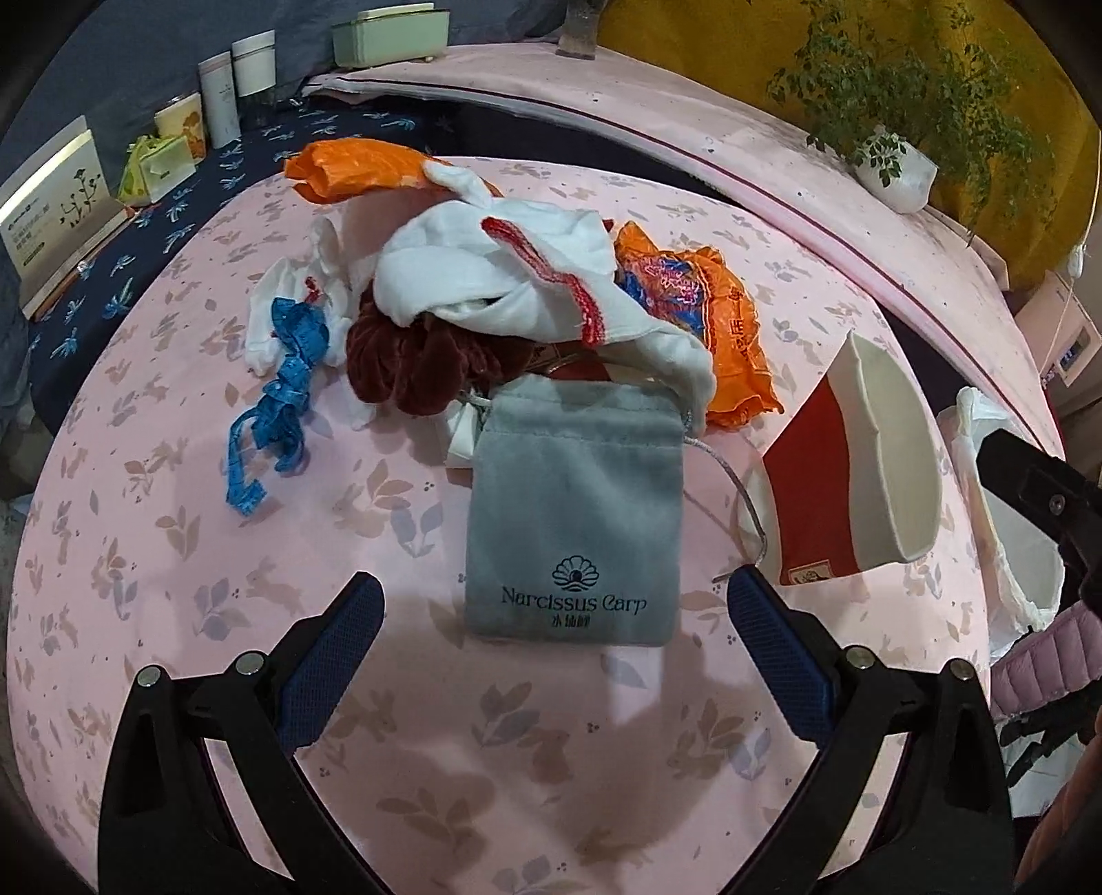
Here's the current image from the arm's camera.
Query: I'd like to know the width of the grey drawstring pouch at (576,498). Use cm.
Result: about 7.3 cm
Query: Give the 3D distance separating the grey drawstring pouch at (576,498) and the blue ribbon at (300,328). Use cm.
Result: about 14.5 cm
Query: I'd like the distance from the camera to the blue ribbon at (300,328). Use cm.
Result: about 16.5 cm
